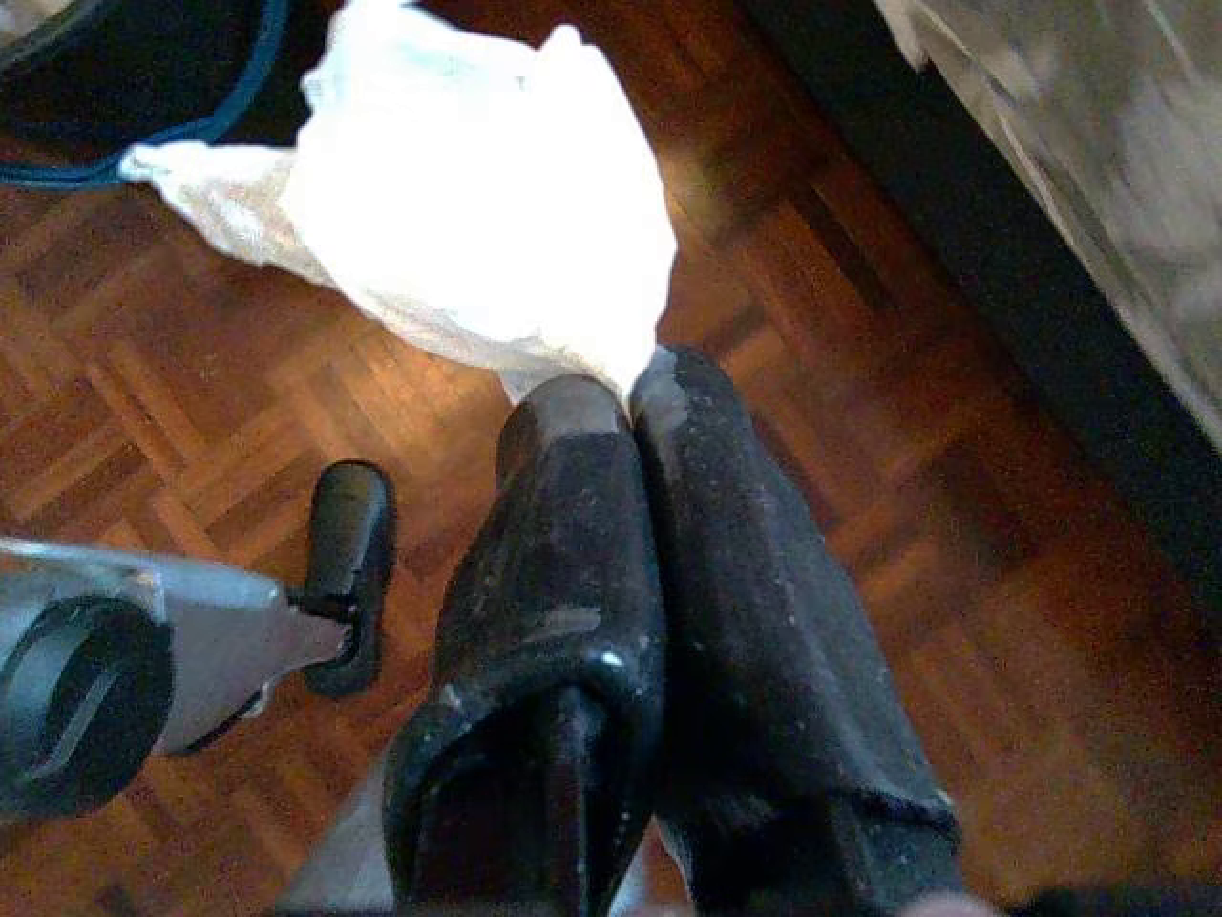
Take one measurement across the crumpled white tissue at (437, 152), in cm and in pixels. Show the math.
Actual size ≈ 4.1 cm
Endpoints: (361, 311), (493, 37)
Apparent size = √((493 - 361)² + (311 - 37)²) = 304 px
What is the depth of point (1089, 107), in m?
0.388
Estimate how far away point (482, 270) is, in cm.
9.2
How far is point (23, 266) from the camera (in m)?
0.689
